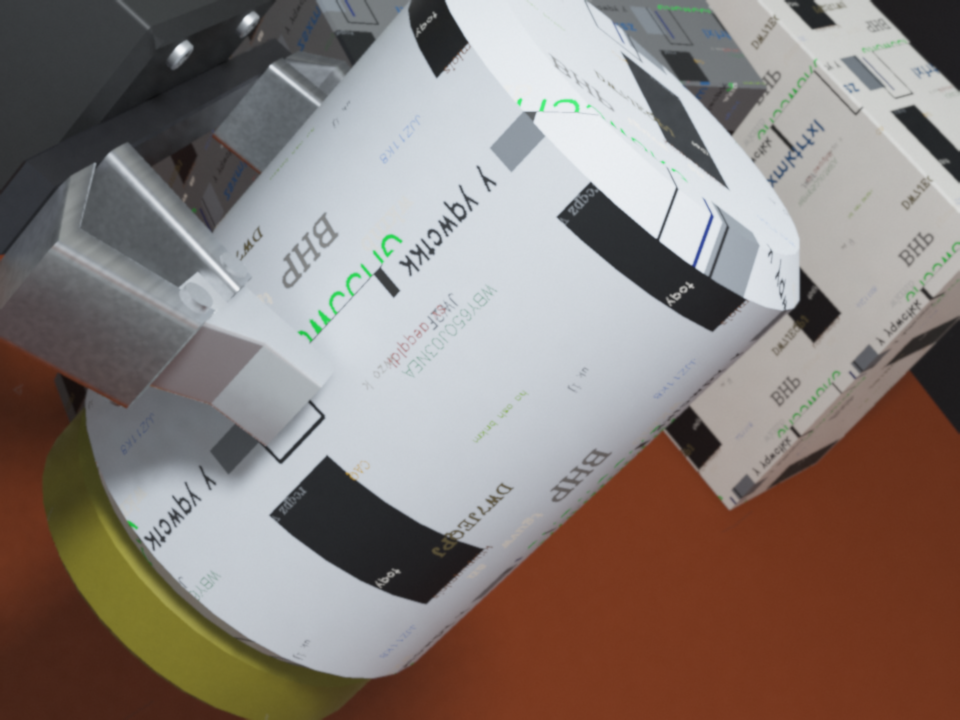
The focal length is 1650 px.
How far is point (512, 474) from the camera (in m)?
0.253
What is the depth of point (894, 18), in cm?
93.3
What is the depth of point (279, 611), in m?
0.263
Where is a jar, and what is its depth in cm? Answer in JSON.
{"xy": [464, 341], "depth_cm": 24.1}
